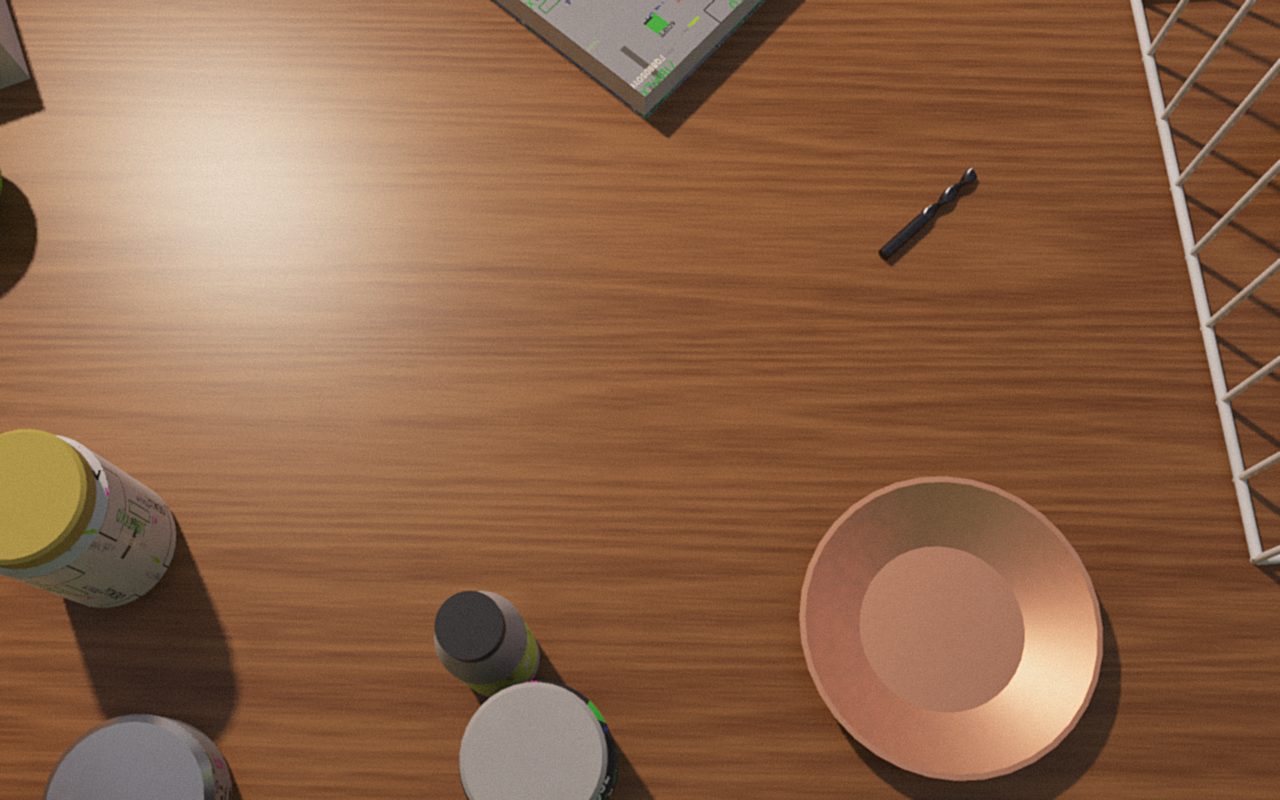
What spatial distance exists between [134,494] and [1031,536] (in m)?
0.465

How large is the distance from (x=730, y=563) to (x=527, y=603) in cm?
11.2

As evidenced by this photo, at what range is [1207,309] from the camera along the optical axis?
714 millimetres

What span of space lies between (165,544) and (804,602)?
33.9 centimetres

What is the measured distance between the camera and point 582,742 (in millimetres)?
524

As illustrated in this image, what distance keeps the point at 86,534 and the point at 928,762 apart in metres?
0.422

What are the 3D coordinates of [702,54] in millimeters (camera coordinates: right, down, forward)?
(39, -214, 769)

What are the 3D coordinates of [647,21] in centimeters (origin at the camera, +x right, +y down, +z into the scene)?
(0.5, -22.9, 75.3)

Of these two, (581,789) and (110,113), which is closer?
(581,789)

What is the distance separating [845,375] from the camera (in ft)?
2.326

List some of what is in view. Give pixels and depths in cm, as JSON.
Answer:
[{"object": "jar", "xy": [78, 522], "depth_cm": 56.9}, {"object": "bottle", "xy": [485, 641], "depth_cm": 54.0}]

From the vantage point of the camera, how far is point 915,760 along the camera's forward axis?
0.622 m

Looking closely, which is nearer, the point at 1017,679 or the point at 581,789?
the point at 581,789

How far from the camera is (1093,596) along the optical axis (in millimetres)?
646

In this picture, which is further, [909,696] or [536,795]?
[909,696]

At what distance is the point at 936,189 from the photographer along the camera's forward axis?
74.6 centimetres

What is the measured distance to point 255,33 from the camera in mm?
781

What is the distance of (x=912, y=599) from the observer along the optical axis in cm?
66.5
